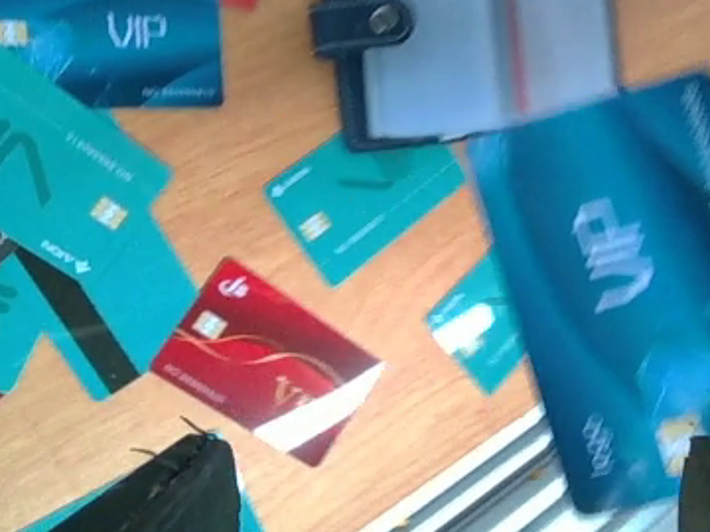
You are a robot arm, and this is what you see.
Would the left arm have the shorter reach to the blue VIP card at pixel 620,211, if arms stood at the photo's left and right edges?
no
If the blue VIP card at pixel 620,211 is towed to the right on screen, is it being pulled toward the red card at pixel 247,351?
no
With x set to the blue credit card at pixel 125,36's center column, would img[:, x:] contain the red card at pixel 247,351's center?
yes
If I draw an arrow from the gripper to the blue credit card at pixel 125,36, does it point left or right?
left
